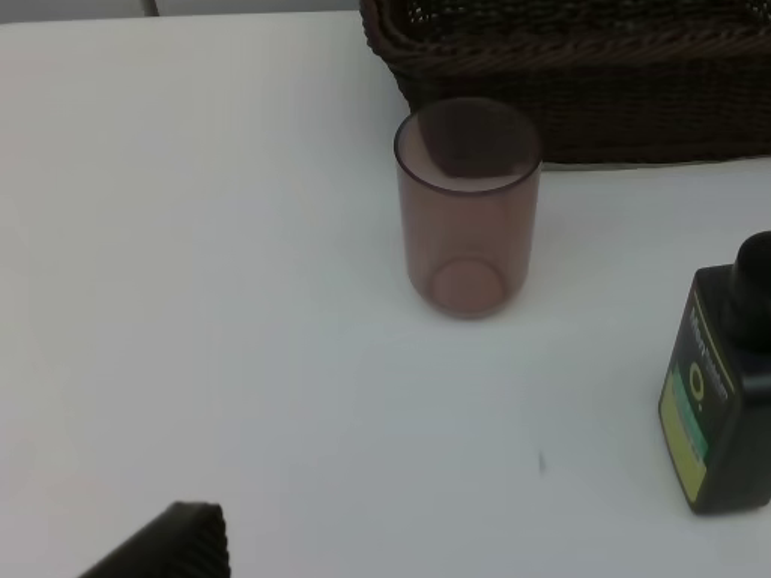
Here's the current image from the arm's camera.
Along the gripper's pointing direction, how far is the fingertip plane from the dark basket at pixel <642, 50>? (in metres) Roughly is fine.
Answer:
0.37 m
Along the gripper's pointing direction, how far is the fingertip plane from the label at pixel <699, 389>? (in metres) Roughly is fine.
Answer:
0.23 m
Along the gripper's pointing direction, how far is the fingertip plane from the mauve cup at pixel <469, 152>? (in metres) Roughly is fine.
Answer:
0.33 m
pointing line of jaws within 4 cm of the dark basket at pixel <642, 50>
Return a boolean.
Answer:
false
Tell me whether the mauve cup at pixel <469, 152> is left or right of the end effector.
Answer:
left
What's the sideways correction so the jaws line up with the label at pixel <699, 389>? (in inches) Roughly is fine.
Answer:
right by 3 in
